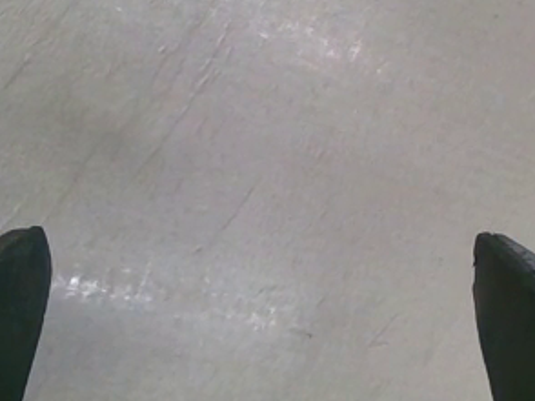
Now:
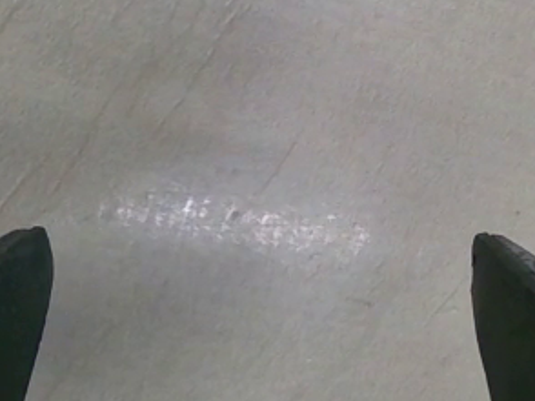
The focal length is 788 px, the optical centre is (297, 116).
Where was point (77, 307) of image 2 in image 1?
[56, 325]
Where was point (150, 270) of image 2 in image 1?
[122, 295]
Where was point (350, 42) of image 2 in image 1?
[302, 106]
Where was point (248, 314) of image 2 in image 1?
[205, 339]
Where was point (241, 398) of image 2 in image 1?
out of view
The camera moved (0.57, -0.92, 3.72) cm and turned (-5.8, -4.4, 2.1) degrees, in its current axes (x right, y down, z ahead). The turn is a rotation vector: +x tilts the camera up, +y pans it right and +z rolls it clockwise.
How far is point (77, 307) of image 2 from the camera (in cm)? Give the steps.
Match in image 1: (56, 325)
Lens distortion: small
Corrected for the turn = (56, 325) rotated by (5.8, 4.4, -2.1) degrees = (131, 246)
Disparity in y = 246 - 307 = -61 px
Pixels from centre = 246 - 116 = 130 px
Depth = (focal length · move down - pixels from centre · move ahead) / disparity = (788 · (-0.92) - 130 · 3.72) / (-61) = (-724.96 - 483.6) / (-61) = -1208.56 / (-61) = 19.8 cm
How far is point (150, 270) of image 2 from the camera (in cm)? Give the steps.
Match in image 1: (122, 295)
Lens distortion: small
Corrected for the turn = (122, 295) rotated by (5.8, 4.4, -2.1) degrees = (192, 216)
Disparity in y = 216 - 270 = -54 px
Pixels from centre = 216 - 116 = 100 px
Depth = (focal length · move down - pixels from centre · move ahead) / disparity = (788 · (-0.92) - 100 · 3.72) / (-54) = (-724.96 - 372) / (-54) = -1096.96 / (-54) = 20.3 cm
